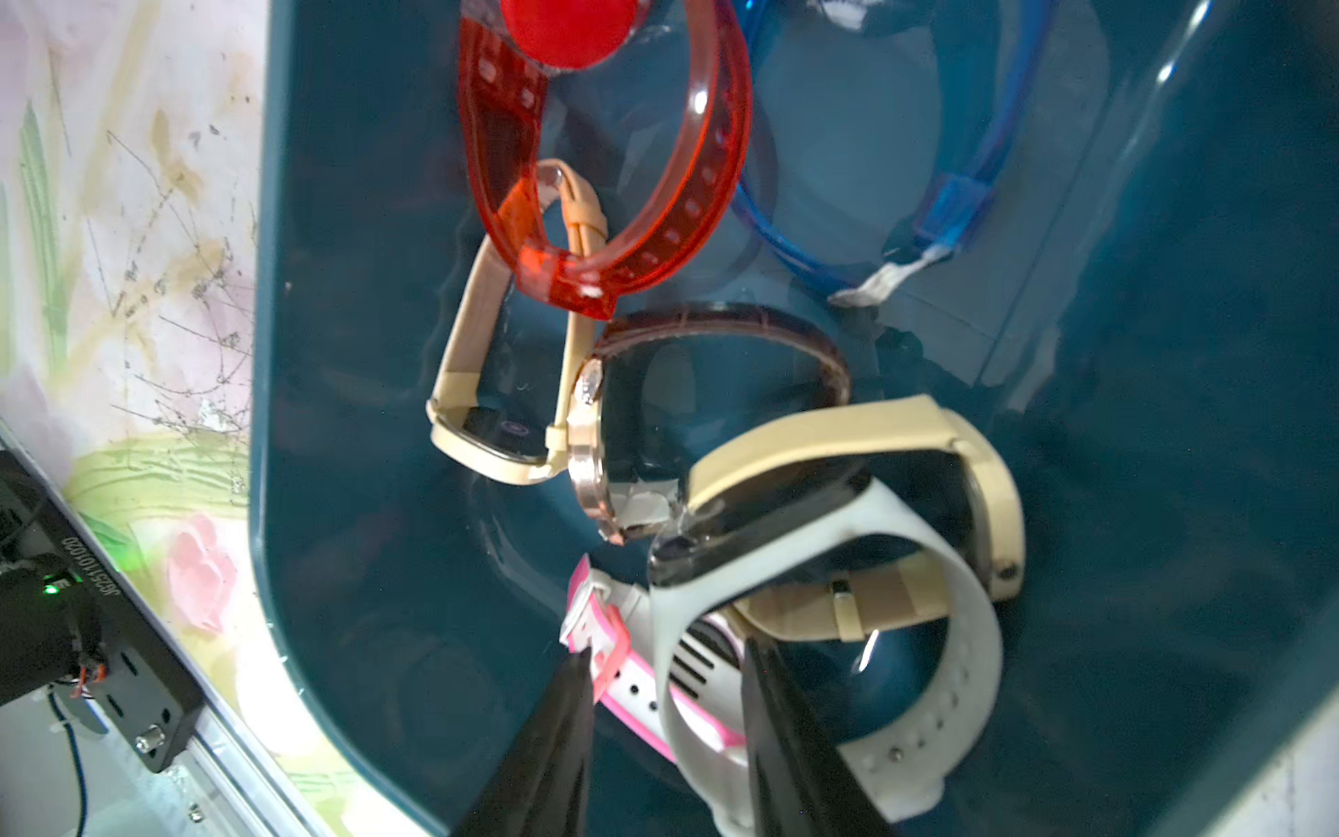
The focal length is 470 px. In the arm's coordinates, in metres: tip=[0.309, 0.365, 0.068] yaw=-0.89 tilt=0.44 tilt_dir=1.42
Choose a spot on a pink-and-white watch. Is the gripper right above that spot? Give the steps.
Pink-and-white watch: at (630, 681)
Going straight down, the gripper lands at: (665, 677)
Offset right in the image: about -0.012 m
Offset up in the image: about -0.011 m
Image right, in the arm's axes = (cos(yaw), sin(yaw)) = (cos(-0.89), sin(-0.89)) = (0.629, -0.777)
Image up, in the arm's axes = (-sin(yaw), cos(yaw)) = (0.777, 0.629)
Move = offset right * image right + offset up * image up = -0.012 * (0.629, -0.777) + (-0.011) * (0.777, 0.629) = (-0.016, 0.002) m
New position = tip + move = (0.309, 0.365) + (-0.016, 0.002) = (0.293, 0.367) m
Length of the move = sqrt((-0.016)^2 + 0.002^2) = 0.016 m
Lined up (within 0.02 m)? 0.016 < 0.02, so yes
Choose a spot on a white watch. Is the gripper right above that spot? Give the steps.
White watch: at (899, 762)
Going straight down, the gripper lands at: (665, 677)
Offset right in the image: about 0.047 m
Offset up in the image: about -0.019 m
Image right, in the arm's axes = (cos(yaw), sin(yaw)) = (cos(-0.89), sin(-0.89)) = (0.629, -0.777)
Image up, in the arm's axes = (-sin(yaw), cos(yaw)) = (0.777, 0.629)
Move = offset right * image right + offset up * image up = 0.047 * (0.629, -0.777) + (-0.019) * (0.777, 0.629) = (0.015, -0.048) m
New position = tip + move = (0.309, 0.365) + (0.015, -0.048) = (0.324, 0.317) m
Length of the move = sqrt(0.015^2 + (-0.048)^2) = 0.050 m
Lined up (within 0.02 m)? 0.050 >= 0.02, so no
